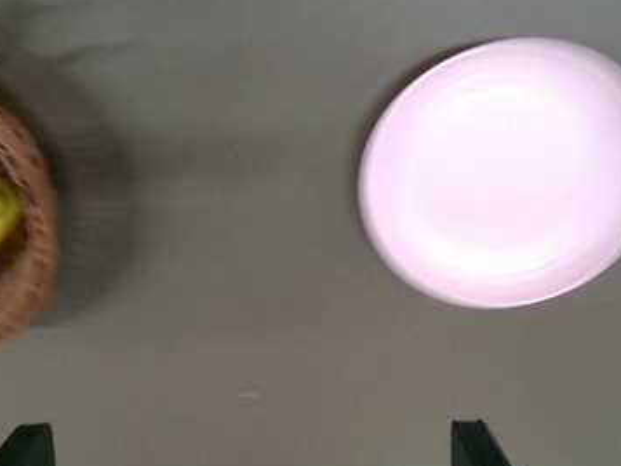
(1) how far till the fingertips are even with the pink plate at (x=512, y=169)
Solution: 31.5 cm more.
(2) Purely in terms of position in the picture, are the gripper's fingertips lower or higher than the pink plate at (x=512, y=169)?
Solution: The gripper's fingertips are lower in the picture.
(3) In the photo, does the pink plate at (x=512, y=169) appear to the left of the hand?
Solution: no
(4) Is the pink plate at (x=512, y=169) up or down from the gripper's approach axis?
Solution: Go up.
